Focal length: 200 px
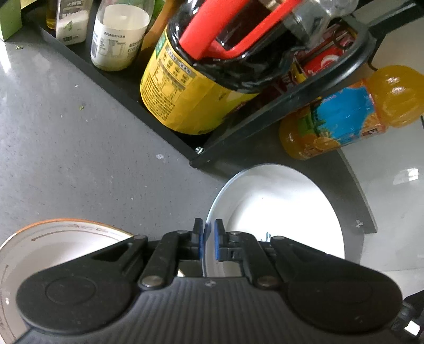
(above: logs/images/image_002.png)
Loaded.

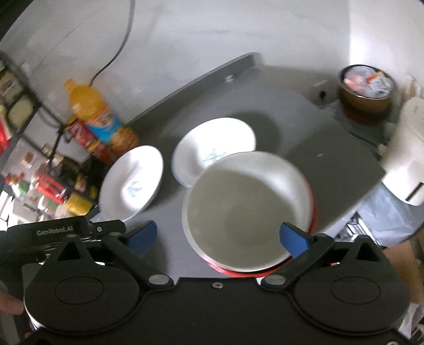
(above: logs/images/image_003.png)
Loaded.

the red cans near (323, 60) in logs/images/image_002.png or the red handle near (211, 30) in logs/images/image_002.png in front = red handle
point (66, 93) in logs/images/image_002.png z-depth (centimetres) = 15.5
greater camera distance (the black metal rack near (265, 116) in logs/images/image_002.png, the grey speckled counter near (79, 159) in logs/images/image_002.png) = grey speckled counter
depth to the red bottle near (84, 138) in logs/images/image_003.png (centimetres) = 44.8
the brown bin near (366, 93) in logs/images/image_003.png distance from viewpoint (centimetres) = 49.8
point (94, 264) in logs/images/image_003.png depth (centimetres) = 5.6
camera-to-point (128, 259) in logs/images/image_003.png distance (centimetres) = 6.6
